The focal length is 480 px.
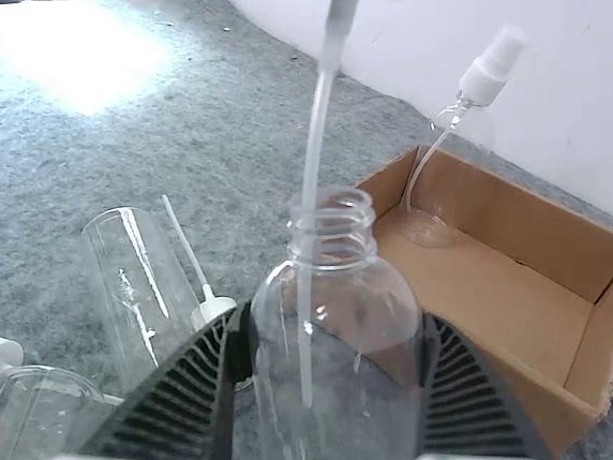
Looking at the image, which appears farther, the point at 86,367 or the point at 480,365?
the point at 86,367

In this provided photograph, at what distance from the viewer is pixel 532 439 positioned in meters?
0.080

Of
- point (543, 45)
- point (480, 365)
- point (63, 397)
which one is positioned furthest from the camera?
point (543, 45)

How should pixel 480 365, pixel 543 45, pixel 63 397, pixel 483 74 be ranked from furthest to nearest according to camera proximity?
1. pixel 543 45
2. pixel 483 74
3. pixel 63 397
4. pixel 480 365

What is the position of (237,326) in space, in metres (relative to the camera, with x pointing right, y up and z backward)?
(-0.017, -0.024, -0.120)

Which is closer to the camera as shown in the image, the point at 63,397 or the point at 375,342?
the point at 375,342

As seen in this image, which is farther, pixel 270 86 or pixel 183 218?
pixel 270 86

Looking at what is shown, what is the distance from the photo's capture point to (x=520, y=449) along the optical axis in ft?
0.255

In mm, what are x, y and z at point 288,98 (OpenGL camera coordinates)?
(-18, 137, -500)

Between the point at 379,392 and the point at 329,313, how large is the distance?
2.3 centimetres

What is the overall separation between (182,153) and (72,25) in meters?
0.284

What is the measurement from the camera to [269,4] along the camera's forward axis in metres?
0.664

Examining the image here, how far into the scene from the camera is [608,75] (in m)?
0.417

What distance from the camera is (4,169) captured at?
0.338 m

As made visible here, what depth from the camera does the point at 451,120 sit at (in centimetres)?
31.7

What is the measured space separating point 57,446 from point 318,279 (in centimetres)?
14.1

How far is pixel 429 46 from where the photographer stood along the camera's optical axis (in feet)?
1.734

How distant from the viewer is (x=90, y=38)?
527mm

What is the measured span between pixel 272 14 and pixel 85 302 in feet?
1.738

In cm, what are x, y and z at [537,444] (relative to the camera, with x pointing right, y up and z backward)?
(3.8, -3.6, -7.9)

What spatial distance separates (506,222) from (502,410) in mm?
282

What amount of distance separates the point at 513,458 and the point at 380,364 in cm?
4.1

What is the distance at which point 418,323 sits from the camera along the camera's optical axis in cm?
11.7
